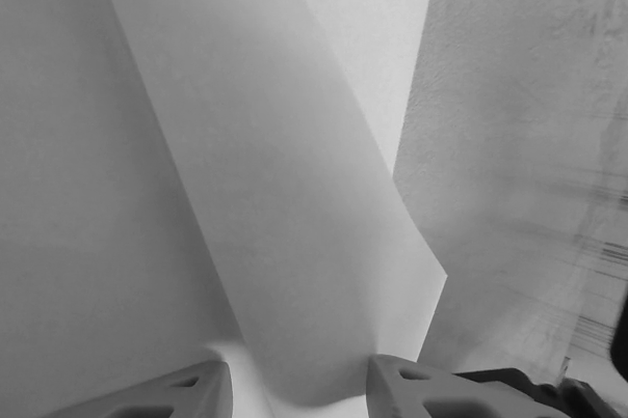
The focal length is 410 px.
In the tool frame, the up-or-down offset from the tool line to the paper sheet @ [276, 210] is 4 cm up.
